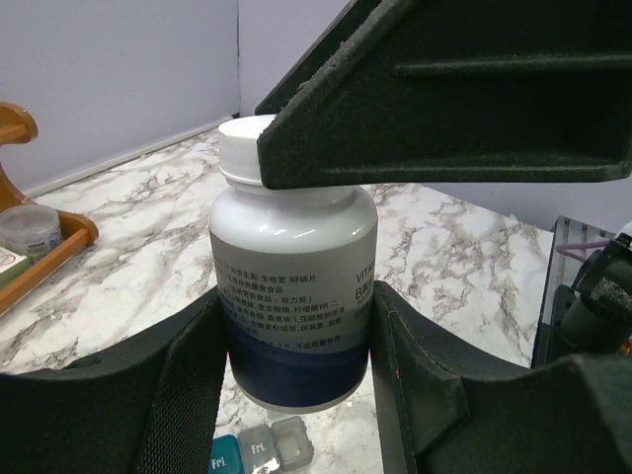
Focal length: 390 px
<question>Work out whether point (522, 73) or point (306, 291) is the more distant one.</question>
<answer>Point (306, 291).</answer>
<question>Work out whether point (232, 283) or point (163, 426) is the more distant one.</question>
<answer>Point (232, 283).</answer>
<question>What depth does the camera see point (482, 108) at in mm? Roughly is fine.</question>
<answer>84 millimeters.</answer>
<question>Report the depth value at point (260, 163). [mm] Roughly is fine.</question>
<answer>88 millimeters.</answer>
<question>So how far away from us is point (352, 206) in this picture in mm? Roughly is fine.</question>
<answer>106 millimeters.</answer>
<question>I want to know how far point (232, 283) is from point (482, 108). [mm] Roughly is fine.</question>
<answer>77 millimeters.</answer>
